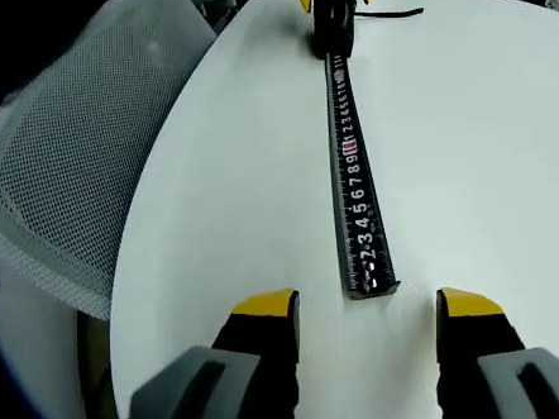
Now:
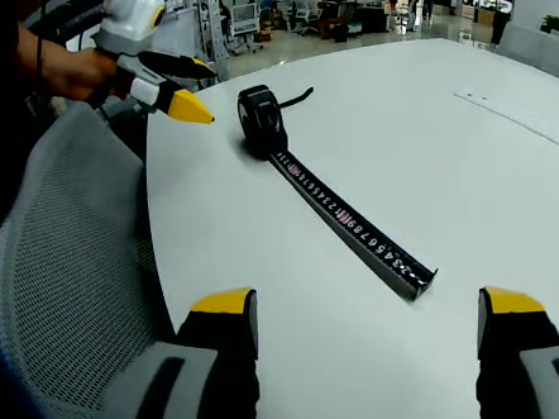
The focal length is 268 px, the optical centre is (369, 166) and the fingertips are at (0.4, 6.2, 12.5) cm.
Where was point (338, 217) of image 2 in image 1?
[343, 144]
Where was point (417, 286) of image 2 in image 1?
[364, 289]
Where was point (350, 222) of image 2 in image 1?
[352, 156]
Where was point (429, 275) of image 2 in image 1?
[387, 283]
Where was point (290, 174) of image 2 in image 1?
[332, 78]
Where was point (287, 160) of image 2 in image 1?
[340, 64]
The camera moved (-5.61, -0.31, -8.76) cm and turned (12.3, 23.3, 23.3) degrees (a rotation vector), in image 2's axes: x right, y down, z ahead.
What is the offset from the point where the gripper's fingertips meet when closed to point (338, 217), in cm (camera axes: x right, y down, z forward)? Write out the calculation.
Match in image 1: (343, 144)
Lens distortion: small
Corrected for the turn = (343, 144) rotated by (-12.3, -23.3, -23.3) degrees = (228, 240)
Disparity in x = 228 - 338 = -110 px
Pixels from centre = 228 - 369 = -141 px
Depth = (focal length * move right - pixels from centre * move ahead) / disparity = (268 * (-5.61) - (-141) * (-8.76)) / (-110) = (-1503.48 - 1235.16) / (-110) = -2738.64 / (-110) = 24.9 cm
Right of the camera = (x - centre x) * depth / focal length = (338 - 369) * 24.9 / 268 = -2.9 cm
Down from the camera = (y - centre y) * depth / focal length = (217 - 166) * 24.9 / 268 = 4.7 cm
From the fingertips = (right, down, depth) - fingertips = (-2.9, 4.7, 24.9) - (0.4, 6.2, 12.5) = (-3.3, -1.5, 12.4) cm
Would the fingertips close on that exact spot? no
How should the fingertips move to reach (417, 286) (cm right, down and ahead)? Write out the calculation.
Match in image 1: (364, 289)
Lens distortion: small
Corrected for the turn = (364, 289) rotated by (-12.3, -23.3, -23.3) degrees = (317, 391)
Disparity in y = 391 - 286 = 105 px
Pixels from centre = 391 - 166 = 225 px
Depth = (focal length * move down - pixels from centre * move ahead) / disparity = (268 * (-0.31) - 225 * (-8.76)) / 105 = (-83.08 - (-1971)) / 105 = 1887.92 / 105 = 18.0 cm
Right of the camera ≈ 3.5 cm
Down from the camera ≈ 8.8 cm
From the fingertips = (right, down, depth) - fingertips = (3.5, 8.8, 18.0) - (0.4, 6.2, 12.5) = (3.1, 2.6, 5.5) cm
Would the fingertips close on that exact spot? no
